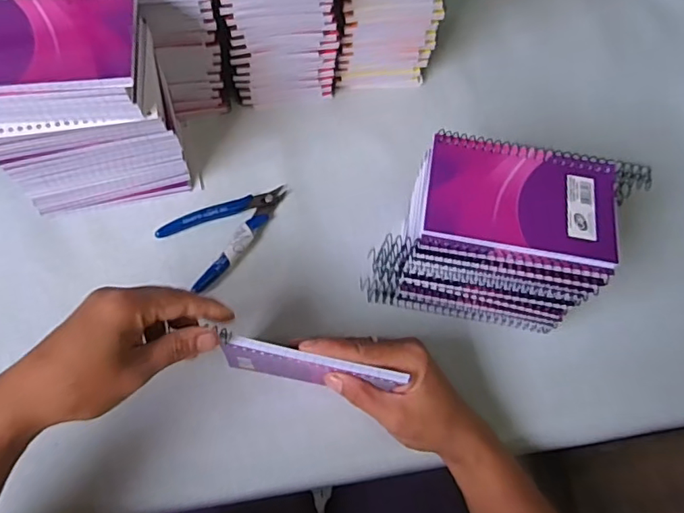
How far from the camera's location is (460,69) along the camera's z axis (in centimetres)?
56.8

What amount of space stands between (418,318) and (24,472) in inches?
12.79

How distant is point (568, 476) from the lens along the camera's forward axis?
1.00 m

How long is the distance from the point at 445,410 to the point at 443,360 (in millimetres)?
73

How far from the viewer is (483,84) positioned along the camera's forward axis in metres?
0.57

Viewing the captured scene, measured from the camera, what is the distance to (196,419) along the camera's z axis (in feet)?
1.31

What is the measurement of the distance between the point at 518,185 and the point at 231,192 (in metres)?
0.25

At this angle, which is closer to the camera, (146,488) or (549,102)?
(146,488)

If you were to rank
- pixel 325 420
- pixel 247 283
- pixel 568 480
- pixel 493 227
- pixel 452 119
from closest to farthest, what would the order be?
pixel 493 227, pixel 325 420, pixel 247 283, pixel 452 119, pixel 568 480

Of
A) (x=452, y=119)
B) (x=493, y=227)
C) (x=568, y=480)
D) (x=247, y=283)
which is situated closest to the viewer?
(x=493, y=227)

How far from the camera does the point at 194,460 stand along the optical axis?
38.9cm

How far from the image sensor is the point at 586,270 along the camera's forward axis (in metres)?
0.37

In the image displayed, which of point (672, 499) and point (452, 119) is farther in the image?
point (672, 499)

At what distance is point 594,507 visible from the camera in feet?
3.29

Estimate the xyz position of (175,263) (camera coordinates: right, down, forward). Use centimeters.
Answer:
(-14.6, 0.6, 46.0)

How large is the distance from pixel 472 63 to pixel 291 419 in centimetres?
40.8

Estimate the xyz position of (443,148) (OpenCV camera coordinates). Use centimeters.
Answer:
(7.3, -7.8, 39.2)

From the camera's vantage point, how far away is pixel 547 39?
590 mm

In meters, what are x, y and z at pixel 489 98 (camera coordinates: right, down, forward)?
(0.151, -0.162, 0.560)

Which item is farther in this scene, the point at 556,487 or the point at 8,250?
the point at 556,487

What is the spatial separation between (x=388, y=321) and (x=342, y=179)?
144 mm

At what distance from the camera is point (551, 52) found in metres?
0.59

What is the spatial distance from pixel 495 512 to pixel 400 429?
8.8 centimetres
